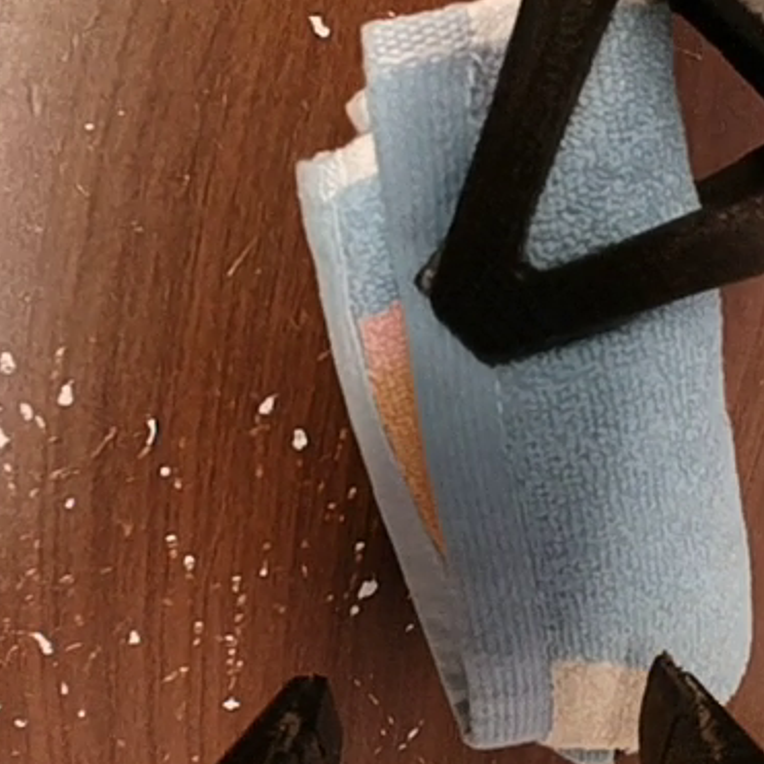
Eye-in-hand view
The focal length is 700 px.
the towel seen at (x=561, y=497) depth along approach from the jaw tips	23mm
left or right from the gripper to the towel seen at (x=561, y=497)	Right
